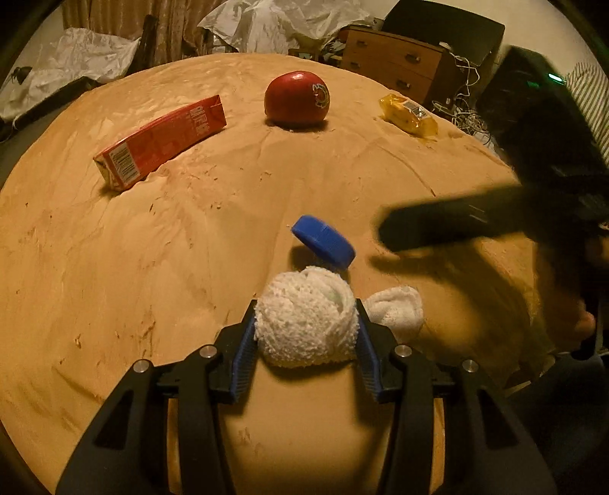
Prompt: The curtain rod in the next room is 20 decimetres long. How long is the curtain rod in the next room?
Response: 20 decimetres

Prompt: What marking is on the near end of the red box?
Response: A barcode

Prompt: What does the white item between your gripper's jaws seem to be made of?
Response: Soft, fluffy fabric

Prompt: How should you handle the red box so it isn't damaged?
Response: Grip it gently, without crushing it

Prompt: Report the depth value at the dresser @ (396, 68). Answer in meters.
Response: Estimated at 1.005 m.

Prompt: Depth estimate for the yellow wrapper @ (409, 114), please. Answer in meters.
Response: Around 0.286 m.

